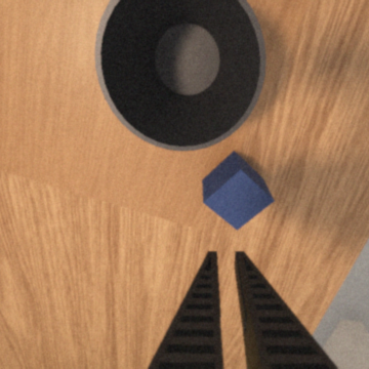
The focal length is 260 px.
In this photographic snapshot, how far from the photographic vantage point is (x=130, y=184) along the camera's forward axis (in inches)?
11.47

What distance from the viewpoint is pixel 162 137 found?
0.530ft

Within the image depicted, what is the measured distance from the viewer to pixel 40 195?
0.995 feet

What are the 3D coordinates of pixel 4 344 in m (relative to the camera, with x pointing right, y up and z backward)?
(-0.290, -0.260, -0.443)

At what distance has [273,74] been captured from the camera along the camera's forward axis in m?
0.230

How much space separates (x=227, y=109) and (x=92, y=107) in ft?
0.468

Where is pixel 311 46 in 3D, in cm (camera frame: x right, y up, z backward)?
(11.1, 12.0, -21.9)

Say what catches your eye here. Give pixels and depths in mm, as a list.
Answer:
- block (236, 191): 235 mm
- cup (180, 69): 229 mm

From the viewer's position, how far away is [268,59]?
0.738 ft

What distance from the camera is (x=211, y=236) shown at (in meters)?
0.322

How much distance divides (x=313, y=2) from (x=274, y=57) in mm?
49

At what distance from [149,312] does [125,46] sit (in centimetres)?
36.1

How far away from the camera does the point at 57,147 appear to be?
0.899 ft

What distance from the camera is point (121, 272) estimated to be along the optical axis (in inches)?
14.03

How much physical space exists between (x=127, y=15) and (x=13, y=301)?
0.419 m
